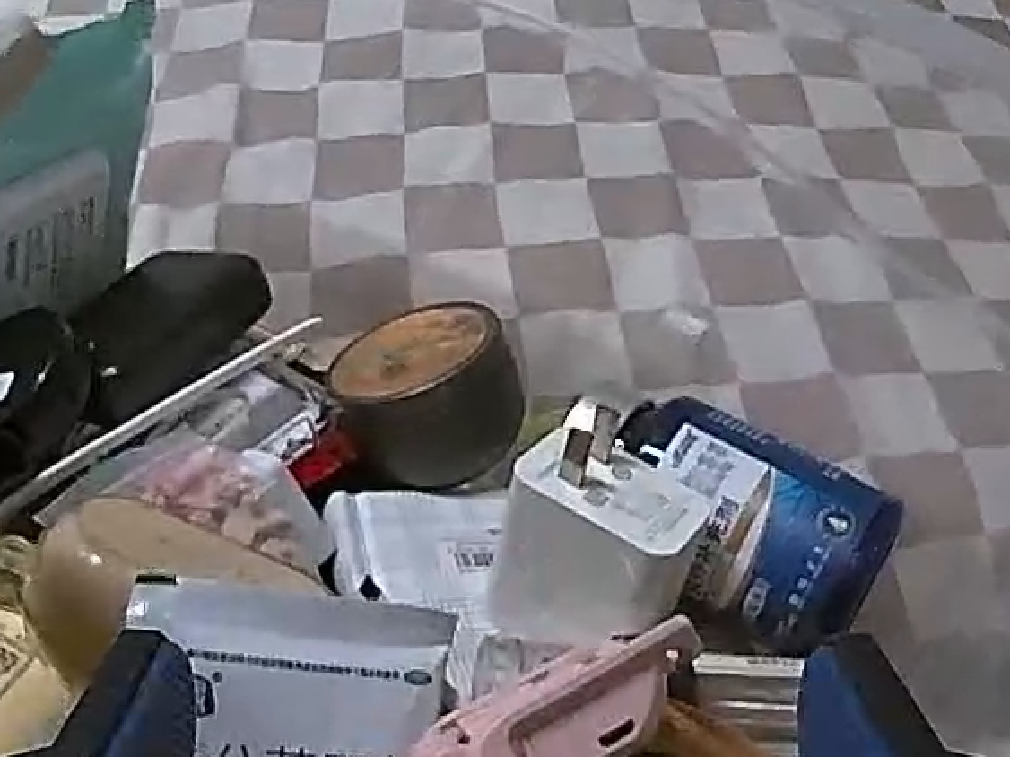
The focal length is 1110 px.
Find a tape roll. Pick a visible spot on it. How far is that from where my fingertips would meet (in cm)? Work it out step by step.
Where the fingertips would meet: at (510, 673), depth ≈ 12.9 cm
Tape roll: at (431, 390), depth ≈ 31.0 cm
Forward = object depth − fingertip depth = 31.0 − 12.9 = 18.1 cm
Right of the fingertips ≈ -2.1 cm
Down from the fingertips ≈ -3.0 cm
Straight-line distance = √(forward² + right² + down²) = √(18.1² + (-2.1)² + (-3.0)²) = 18.5 cm
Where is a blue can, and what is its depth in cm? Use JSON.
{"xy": [799, 533], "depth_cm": 26.2}
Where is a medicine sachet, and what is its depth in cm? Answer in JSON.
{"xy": [296, 713], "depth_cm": 21.2}
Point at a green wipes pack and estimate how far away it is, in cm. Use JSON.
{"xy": [36, 192], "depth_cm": 31.7}
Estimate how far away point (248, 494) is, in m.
0.277
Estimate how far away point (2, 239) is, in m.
0.313
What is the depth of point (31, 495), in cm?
28.5
